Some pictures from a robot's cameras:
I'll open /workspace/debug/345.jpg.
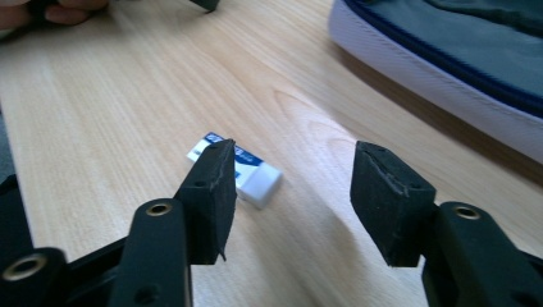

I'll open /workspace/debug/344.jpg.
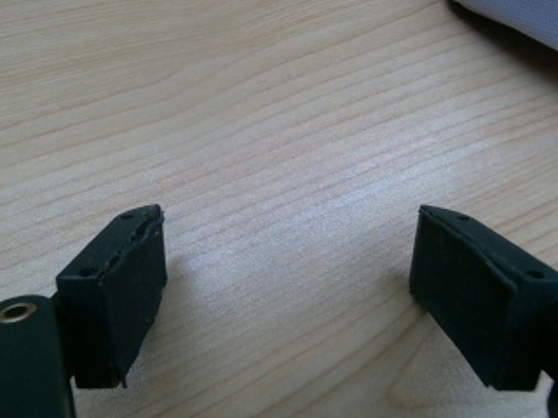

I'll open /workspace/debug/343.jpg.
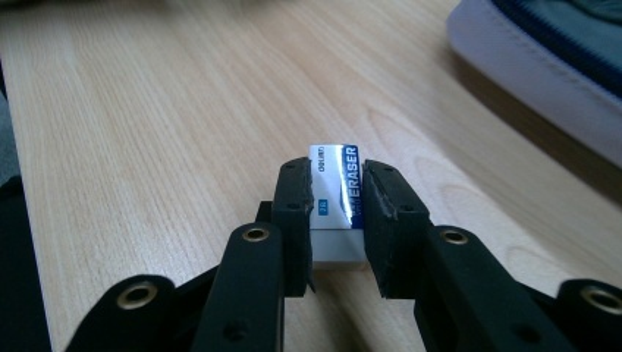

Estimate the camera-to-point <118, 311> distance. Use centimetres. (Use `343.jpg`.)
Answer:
5.4
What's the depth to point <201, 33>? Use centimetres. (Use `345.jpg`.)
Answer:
20.6
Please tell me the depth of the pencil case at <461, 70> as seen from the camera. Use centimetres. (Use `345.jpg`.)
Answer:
10.5
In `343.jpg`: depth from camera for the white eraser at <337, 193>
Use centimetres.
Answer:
9.4
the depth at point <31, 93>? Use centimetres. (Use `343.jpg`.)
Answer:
15.8
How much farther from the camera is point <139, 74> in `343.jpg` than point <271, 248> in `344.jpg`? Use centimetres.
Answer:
4.8
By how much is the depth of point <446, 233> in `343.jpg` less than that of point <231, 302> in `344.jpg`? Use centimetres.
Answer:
3.6
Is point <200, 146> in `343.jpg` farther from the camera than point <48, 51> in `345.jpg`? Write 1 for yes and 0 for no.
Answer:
0
